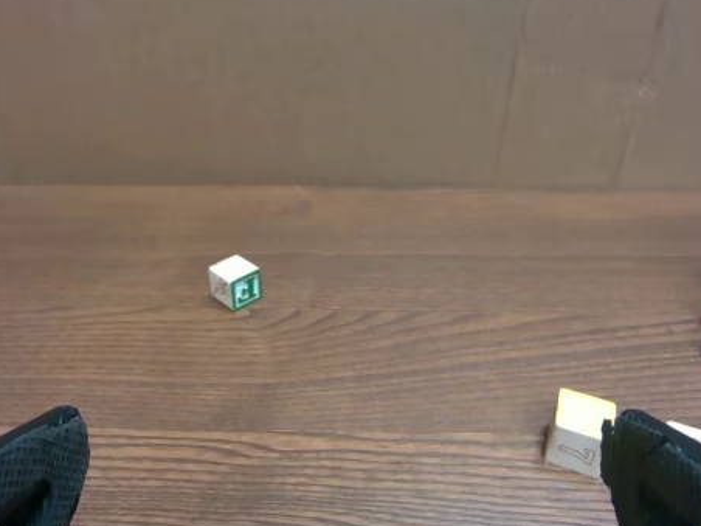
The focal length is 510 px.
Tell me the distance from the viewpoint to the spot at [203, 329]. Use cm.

Close to 38.4 cm.

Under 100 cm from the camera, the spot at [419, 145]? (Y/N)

Y.

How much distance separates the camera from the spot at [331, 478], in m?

Close to 0.276 m.

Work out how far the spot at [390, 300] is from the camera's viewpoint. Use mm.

It's roughly 420 mm from the lens.

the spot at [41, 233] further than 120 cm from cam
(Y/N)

N.

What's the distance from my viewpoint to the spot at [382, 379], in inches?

I'd say 13.5 in.

